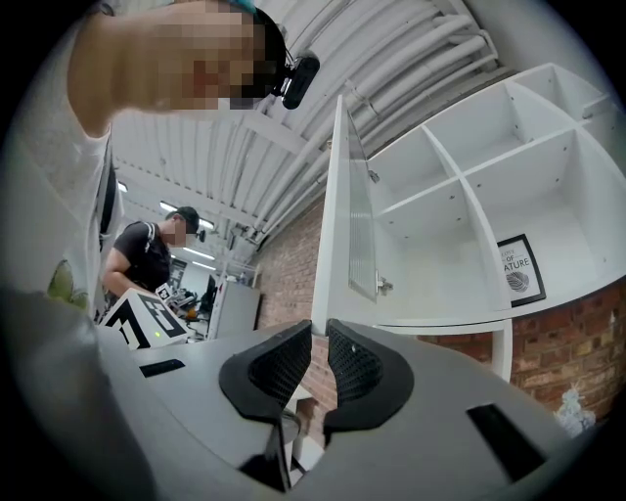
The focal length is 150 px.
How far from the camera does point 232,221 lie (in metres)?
2.889

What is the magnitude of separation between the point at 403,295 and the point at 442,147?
483 mm

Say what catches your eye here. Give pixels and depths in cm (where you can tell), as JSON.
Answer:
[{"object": "cabinet door", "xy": [331, 215], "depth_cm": 13.6}, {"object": "open shelving", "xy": [489, 166]}]

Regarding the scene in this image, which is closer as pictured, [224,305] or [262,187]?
[224,305]

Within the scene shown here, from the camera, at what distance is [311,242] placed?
4.672ft

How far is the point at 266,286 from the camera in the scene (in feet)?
6.947

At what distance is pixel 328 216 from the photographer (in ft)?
0.447

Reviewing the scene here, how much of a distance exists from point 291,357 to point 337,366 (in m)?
0.035

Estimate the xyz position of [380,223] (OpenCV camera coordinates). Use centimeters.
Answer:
(19.7, -8.3, 45.7)

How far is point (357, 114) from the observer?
3.111ft

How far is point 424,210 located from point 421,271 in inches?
8.79

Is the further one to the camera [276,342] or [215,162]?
[215,162]

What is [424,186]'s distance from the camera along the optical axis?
1.866ft

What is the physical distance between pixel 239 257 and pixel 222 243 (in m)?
0.610

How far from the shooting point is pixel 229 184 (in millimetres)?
2033

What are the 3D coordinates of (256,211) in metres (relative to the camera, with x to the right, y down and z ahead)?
(-1.176, -0.706, 2.626)

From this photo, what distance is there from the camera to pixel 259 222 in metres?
2.227

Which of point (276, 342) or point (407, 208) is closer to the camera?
point (276, 342)
